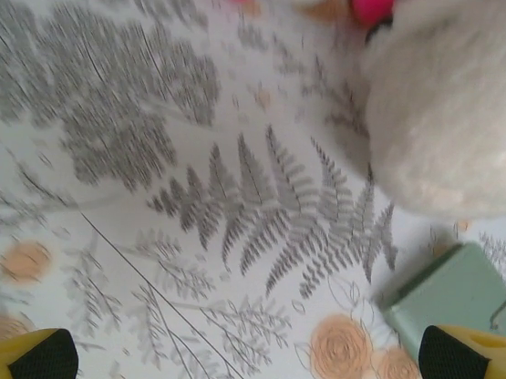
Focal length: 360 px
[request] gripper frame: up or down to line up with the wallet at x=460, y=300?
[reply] Down.
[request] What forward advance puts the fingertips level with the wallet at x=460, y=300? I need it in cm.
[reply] 9.6 centimeters.
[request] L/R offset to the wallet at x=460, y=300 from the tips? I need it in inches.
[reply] Right: 5.0 inches.
